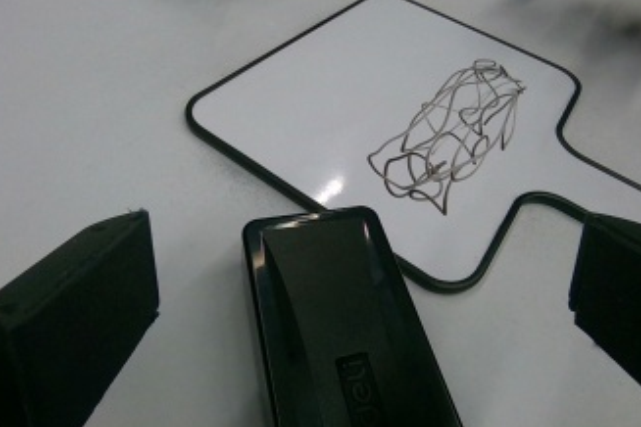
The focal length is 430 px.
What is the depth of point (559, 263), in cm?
18.6
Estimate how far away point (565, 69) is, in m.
0.28
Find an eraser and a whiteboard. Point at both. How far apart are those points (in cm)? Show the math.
Eraser: at (342, 326), depth ≈ 12.7 cm
Whiteboard: at (342, 81), depth ≈ 24.6 cm
Gap in the image plane ≈ 10.6 cm
Depth gap = 24.6 − 12.7 = 11.9 cm
Distance = √(gap in the image plane² + depth gap²) = √(10.6² + 11.9²) = 15.9 cm
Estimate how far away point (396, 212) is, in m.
0.19
